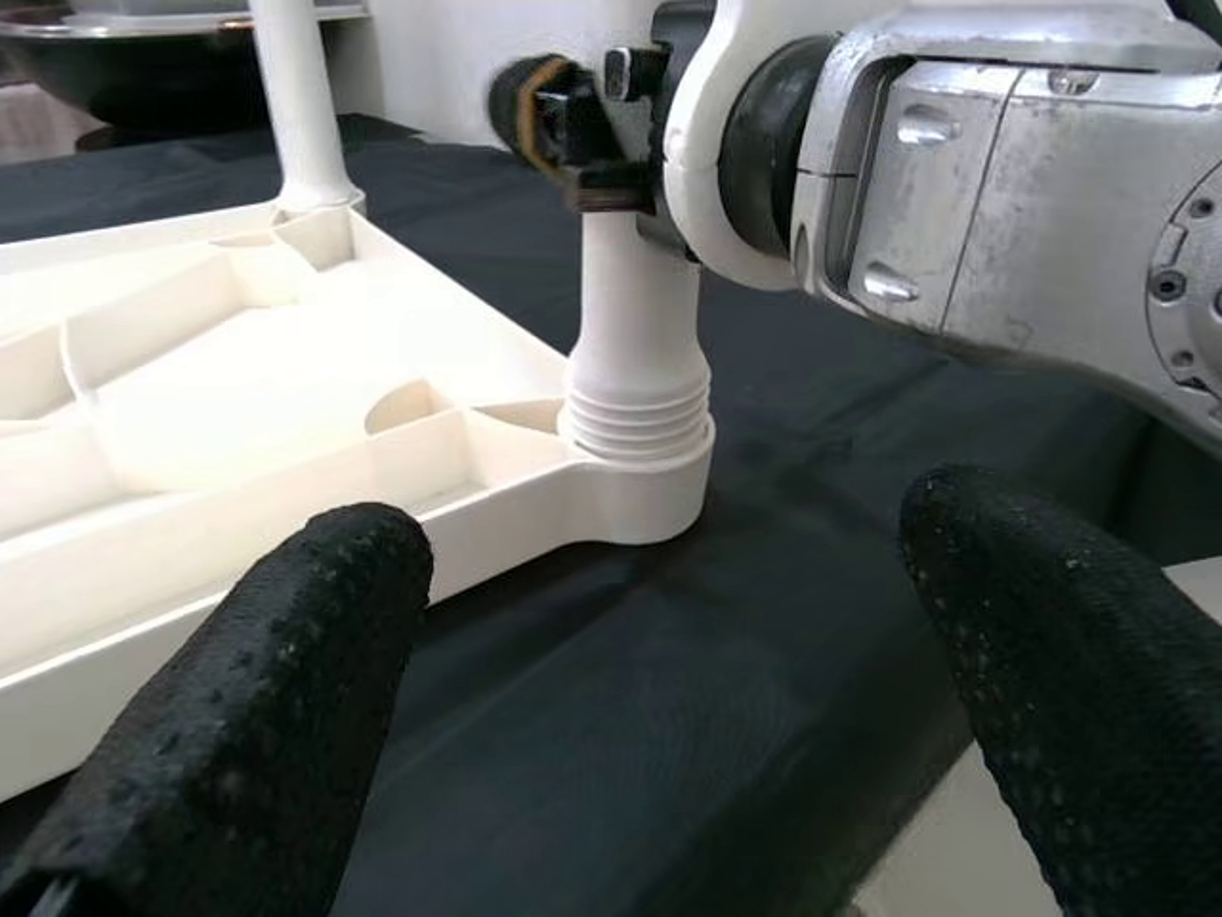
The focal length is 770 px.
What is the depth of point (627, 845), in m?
0.184
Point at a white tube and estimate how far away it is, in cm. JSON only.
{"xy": [638, 367], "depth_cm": 25.1}
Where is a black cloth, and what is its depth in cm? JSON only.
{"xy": [697, 725], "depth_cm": 21.3}
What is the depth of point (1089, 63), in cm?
11.0
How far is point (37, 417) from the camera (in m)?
0.327
